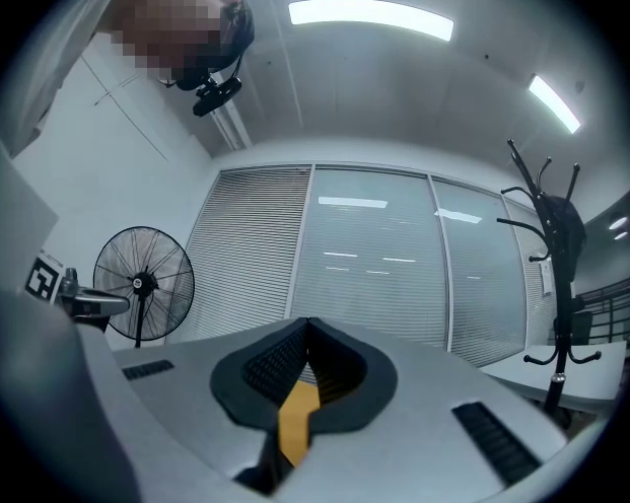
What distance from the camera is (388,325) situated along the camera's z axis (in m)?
0.841

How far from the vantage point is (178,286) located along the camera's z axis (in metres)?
0.840

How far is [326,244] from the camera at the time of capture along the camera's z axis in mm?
1044

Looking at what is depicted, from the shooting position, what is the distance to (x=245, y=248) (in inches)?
43.67

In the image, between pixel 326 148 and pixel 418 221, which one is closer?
pixel 418 221

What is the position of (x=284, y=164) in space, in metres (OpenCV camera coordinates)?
(-0.288, -0.829, 1.320)

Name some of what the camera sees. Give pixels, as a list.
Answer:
- coat stand [555, 264]

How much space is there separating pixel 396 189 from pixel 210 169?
2.010m

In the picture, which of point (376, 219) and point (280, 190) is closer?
point (376, 219)

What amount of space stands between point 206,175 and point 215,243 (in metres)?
0.974

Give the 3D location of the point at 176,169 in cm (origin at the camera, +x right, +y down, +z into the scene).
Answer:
(-139.8, -81.4, 108.6)

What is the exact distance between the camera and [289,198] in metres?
1.213

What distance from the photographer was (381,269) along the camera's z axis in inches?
37.43

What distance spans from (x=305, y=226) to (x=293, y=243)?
15.6cm

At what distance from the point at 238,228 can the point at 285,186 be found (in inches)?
21.48

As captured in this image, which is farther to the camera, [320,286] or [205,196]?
[205,196]

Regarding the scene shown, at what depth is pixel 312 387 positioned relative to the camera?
63.8cm

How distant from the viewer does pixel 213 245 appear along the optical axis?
1.150 meters
